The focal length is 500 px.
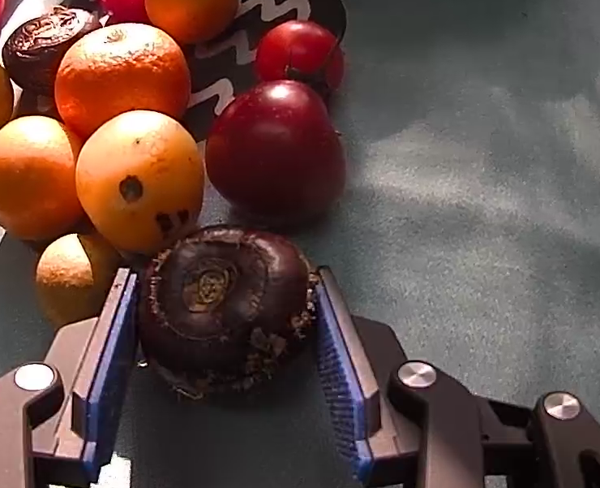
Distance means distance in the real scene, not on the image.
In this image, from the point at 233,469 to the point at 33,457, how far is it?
0.203 feet

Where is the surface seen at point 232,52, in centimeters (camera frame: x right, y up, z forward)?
(-2.6, 7.6, 18.7)

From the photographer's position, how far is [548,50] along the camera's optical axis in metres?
0.176

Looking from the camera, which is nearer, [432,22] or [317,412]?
[317,412]

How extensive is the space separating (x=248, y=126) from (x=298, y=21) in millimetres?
55

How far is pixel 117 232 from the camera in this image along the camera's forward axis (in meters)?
0.126

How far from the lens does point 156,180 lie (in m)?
0.123

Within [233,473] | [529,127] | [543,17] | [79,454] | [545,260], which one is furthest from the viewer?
[543,17]

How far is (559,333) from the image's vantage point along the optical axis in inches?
4.93

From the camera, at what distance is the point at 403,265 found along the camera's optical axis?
0.458 feet

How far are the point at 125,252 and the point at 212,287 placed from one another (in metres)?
0.036

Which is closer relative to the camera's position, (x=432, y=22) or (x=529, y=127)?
(x=529, y=127)

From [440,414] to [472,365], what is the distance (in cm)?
5.4

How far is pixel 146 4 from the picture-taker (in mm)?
174

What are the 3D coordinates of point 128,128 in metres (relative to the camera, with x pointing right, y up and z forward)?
(-0.045, 0.030, 0.124)

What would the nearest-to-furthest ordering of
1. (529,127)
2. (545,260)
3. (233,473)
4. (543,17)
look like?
(233,473) → (545,260) → (529,127) → (543,17)

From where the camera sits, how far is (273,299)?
0.353ft

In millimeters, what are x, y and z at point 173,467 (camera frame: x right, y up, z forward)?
(-30, -58, 116)

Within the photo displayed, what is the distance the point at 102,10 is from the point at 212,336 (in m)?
0.182

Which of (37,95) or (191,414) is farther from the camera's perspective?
(37,95)

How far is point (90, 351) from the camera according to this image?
0.087 meters

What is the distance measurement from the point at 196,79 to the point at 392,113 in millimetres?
76

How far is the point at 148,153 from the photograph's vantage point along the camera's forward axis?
0.401ft
